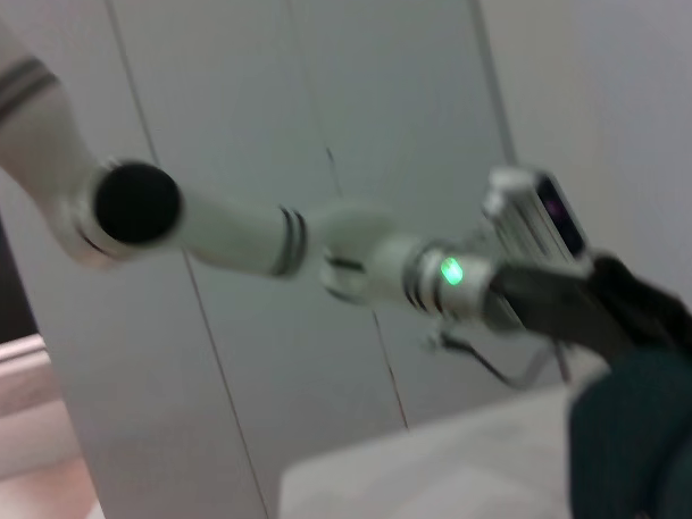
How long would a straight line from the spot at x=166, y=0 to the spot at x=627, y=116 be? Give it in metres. 0.858
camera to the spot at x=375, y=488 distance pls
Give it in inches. 26.0
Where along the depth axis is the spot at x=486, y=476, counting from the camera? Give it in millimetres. 626
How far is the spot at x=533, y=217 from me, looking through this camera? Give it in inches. 19.6
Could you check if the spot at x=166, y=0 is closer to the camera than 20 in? no
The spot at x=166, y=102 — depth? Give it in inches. 51.9
